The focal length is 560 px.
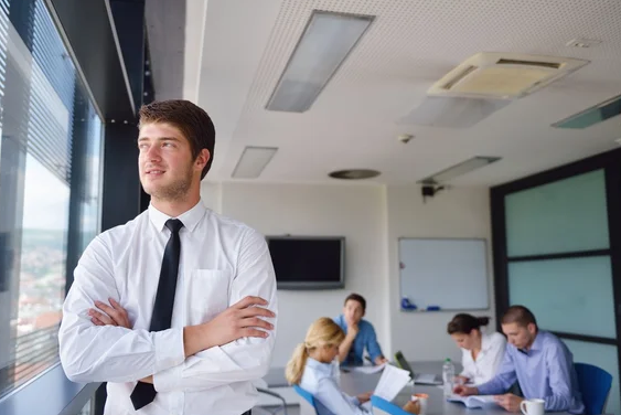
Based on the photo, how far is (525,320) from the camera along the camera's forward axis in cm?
378

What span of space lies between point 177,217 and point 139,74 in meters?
1.25

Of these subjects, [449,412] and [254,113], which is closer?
[449,412]

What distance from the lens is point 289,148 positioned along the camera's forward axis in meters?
5.54

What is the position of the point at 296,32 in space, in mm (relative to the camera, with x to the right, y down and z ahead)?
(-76, -927, 2982)

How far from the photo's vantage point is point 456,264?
759cm

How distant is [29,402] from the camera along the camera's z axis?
140cm

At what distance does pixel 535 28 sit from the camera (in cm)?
291

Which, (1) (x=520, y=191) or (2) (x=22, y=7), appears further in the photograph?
(1) (x=520, y=191)

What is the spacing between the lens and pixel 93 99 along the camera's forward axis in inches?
95.3

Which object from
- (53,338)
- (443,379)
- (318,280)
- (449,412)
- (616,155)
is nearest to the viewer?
(53,338)

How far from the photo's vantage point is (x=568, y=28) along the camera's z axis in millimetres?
2914

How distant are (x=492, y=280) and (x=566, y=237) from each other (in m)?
1.43

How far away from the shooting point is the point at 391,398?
340 cm

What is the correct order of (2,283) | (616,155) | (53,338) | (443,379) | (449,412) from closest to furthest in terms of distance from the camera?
1. (2,283)
2. (53,338)
3. (449,412)
4. (443,379)
5. (616,155)

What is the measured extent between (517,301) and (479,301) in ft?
1.64

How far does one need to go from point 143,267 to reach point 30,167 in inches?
22.5

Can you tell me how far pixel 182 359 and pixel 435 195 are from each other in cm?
662

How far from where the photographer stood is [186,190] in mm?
1559

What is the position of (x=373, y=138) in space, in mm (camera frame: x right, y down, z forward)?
(581, -637, 5201)

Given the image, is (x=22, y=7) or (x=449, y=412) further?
(x=449, y=412)

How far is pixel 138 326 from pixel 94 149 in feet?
4.88

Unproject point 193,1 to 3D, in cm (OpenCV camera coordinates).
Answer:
(-65, -115, 313)
